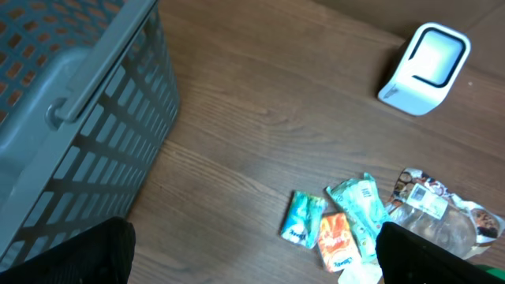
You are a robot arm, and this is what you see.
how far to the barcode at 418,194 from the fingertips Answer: 16.1 in away.
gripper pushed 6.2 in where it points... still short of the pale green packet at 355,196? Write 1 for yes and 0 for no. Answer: 1
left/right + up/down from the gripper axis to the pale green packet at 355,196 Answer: The in-plane displacement from the gripper axis to the pale green packet at 355,196 amounts to 6.3 in to the right and 7.1 in down.
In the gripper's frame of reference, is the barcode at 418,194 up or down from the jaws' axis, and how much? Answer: The up/down move of the end effector in its own frame that lines it up with the barcode at 418,194 is 7.0 in down.
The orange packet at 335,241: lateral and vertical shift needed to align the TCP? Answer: I'd say 4.8 in to the right and 9.0 in down.
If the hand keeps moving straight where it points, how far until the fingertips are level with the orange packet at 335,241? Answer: 8.1 in in the pointing direction.
